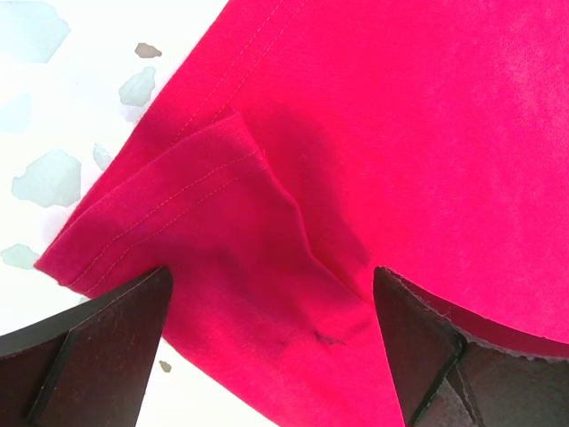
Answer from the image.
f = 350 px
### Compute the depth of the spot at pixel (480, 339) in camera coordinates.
7.3 cm

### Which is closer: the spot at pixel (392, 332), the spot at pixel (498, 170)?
The spot at pixel (392, 332)

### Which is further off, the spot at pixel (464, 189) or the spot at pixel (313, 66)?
The spot at pixel (464, 189)

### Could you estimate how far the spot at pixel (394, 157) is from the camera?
14.8 cm

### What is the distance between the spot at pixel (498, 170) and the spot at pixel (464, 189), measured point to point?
1.7 cm

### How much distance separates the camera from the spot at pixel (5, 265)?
14.3 cm

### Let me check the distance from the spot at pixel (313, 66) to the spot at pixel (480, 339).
10.7 cm

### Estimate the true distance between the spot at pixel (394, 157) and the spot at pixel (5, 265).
16.8 cm

